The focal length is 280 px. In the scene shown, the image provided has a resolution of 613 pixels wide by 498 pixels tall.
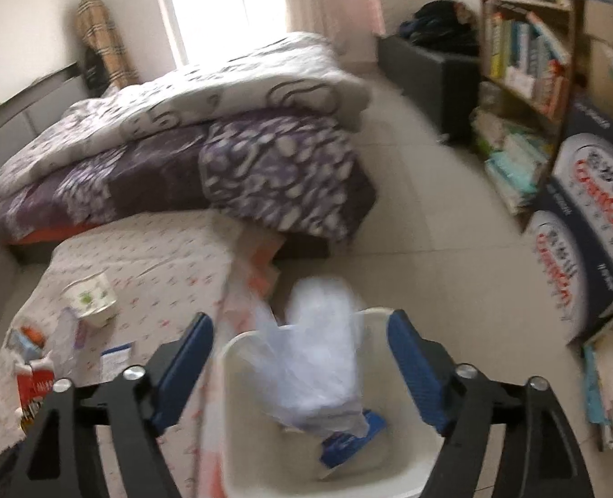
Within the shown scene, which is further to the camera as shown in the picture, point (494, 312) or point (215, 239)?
point (494, 312)

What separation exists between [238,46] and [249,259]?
2.40 meters

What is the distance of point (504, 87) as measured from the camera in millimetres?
624

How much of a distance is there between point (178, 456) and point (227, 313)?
200 millimetres

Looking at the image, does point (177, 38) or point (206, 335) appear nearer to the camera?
point (206, 335)

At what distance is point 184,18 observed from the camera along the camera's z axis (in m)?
1.71

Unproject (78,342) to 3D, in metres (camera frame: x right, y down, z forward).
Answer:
(-0.342, 0.143, 0.298)

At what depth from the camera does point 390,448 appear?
0.36m

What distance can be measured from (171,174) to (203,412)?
0.44 metres

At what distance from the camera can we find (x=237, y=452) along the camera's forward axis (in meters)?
0.24

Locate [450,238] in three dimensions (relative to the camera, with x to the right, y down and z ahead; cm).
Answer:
(40.5, -2.9, 71.1)

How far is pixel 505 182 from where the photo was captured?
67.8cm

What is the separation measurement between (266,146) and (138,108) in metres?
0.48

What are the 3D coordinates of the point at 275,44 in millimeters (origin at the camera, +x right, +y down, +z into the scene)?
(-164, -1132, 1233)

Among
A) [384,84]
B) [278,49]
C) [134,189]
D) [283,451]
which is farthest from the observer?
[384,84]

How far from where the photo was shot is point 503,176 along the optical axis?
2.245ft

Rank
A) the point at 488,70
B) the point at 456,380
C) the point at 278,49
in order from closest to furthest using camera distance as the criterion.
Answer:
the point at 456,380, the point at 488,70, the point at 278,49

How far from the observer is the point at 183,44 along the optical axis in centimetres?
189.2

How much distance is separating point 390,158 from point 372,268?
54.6 centimetres

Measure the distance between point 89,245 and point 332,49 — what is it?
1346 millimetres

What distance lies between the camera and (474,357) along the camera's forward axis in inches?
19.11

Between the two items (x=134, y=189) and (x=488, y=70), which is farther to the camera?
(x=488, y=70)

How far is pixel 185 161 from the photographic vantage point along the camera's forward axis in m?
0.49
